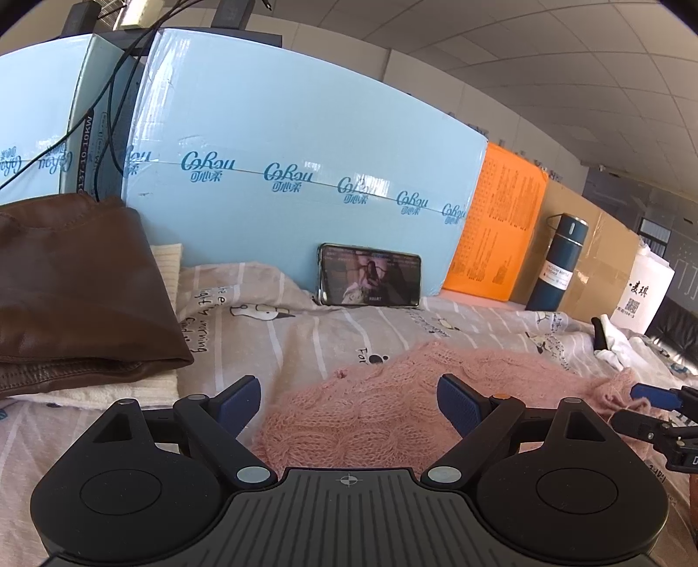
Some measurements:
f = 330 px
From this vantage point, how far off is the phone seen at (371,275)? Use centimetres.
Around 41.8 cm.
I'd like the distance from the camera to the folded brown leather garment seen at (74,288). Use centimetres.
Approximately 14.9 cm.
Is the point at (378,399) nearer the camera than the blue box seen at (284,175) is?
Yes.
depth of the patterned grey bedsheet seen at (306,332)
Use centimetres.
I'd say 29.1 cm.
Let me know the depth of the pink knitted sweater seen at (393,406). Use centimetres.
The depth is 21.1 cm.
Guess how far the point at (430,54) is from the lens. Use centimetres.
Around 310.5 cm.
